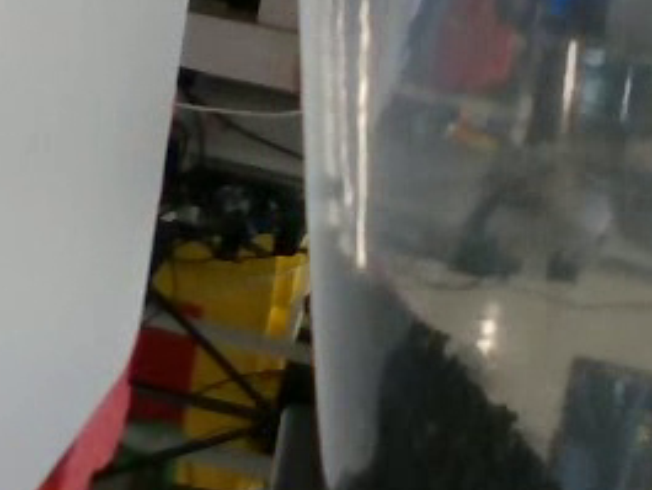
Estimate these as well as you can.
Q: Tell me how far into the scene the spot at (x=185, y=129) sits, measured from the camera.
A: 2.25 metres.
Q: Need depth of the spot at (x=126, y=230) from the camera.
A: 0.67 metres.
Q: Compute the depth of the spot at (x=70, y=190) in camera coordinates.
A: 0.56 metres.
Q: Estimate the distance between the camera and the spot at (x=200, y=139).
A: 2.27 metres.
